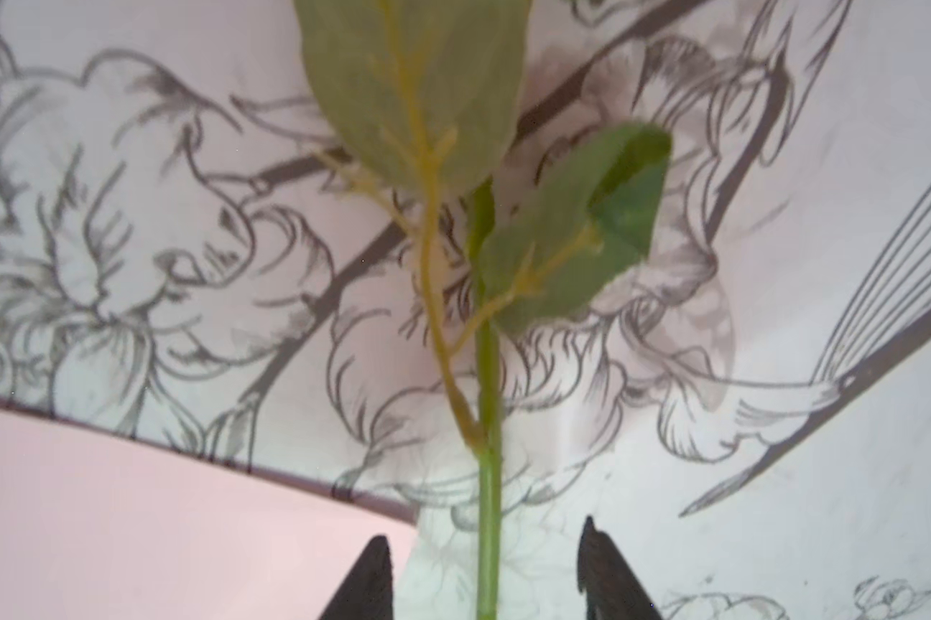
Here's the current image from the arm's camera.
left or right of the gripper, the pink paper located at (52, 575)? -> left
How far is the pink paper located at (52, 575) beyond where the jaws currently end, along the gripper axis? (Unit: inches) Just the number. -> 0.2
